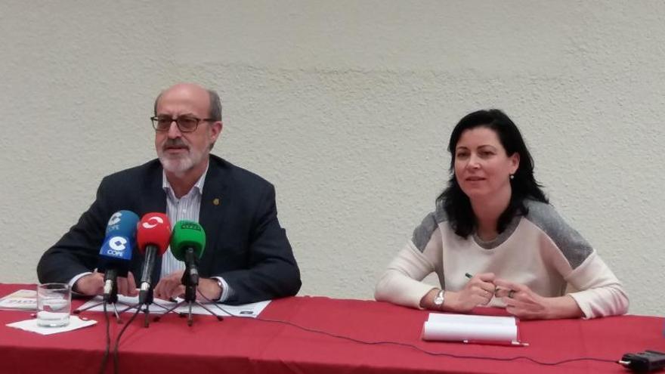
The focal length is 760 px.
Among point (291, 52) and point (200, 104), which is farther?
point (291, 52)

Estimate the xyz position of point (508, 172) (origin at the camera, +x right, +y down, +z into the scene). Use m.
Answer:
(0.62, -0.05, 2.67)

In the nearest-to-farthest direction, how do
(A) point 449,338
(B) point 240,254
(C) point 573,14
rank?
1. (A) point 449,338
2. (B) point 240,254
3. (C) point 573,14

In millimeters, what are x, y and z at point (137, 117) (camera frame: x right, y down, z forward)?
(-1038, -371, 4066)

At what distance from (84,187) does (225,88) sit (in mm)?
953

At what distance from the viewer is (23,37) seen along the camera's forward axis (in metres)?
4.12

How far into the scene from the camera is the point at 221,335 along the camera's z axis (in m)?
2.00

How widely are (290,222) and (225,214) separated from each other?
1.30 meters

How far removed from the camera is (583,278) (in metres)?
2.49

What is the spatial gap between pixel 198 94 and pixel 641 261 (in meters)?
2.36

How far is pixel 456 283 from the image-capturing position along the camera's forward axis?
104 inches

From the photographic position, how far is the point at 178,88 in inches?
107

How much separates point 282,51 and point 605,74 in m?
1.62

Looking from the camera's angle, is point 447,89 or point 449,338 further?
point 447,89

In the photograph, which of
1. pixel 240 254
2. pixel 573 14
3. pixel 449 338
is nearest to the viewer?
pixel 449 338

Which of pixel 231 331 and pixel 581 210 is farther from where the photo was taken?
pixel 581 210

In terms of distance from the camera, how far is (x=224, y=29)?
396 centimetres

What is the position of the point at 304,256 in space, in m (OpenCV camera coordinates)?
(-0.15, 0.37, 4.00)

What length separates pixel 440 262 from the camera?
278 cm

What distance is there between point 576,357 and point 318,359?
63 cm

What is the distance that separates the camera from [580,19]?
3.72m

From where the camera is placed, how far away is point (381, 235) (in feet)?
12.9

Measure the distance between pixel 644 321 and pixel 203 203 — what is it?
1512 mm
